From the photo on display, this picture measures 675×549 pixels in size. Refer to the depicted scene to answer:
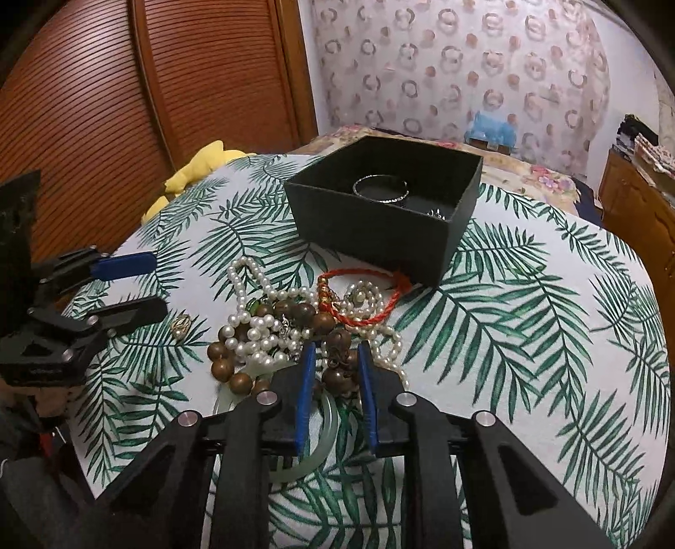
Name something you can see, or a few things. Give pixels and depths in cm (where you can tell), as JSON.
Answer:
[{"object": "silver bangle", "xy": [379, 190]}, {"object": "open black box", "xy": [383, 210], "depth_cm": 15.0}]

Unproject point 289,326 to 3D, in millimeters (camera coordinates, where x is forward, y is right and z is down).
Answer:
(154, -28, 25)

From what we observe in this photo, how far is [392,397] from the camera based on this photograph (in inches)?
3.29

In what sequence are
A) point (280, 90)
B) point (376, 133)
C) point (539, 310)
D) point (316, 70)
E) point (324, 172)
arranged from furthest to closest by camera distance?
point (316, 70), point (376, 133), point (280, 90), point (324, 172), point (539, 310)

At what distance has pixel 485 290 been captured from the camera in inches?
6.44

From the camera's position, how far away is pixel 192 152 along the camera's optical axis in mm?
800

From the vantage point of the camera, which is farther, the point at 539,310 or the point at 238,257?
the point at 238,257

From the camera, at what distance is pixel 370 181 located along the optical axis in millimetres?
269

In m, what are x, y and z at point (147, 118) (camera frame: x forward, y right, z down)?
(0.597, -0.674, -0.597)

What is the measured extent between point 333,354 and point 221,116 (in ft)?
3.689

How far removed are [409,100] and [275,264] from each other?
6.755ft

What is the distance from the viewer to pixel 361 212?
0.162m

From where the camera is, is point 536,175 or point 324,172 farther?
point 536,175

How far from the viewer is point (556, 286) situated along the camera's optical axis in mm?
153

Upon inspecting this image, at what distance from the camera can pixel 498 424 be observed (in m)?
0.062

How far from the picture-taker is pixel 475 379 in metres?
0.125

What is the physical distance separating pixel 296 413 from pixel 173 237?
29.9cm

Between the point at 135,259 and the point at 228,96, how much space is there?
3.474 ft
